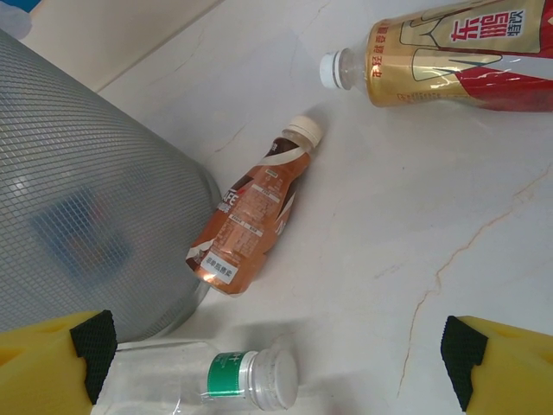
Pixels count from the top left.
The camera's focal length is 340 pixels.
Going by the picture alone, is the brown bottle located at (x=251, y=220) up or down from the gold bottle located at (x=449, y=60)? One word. down
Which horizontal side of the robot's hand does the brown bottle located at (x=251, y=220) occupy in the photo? left
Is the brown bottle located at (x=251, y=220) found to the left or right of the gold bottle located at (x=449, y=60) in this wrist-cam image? left
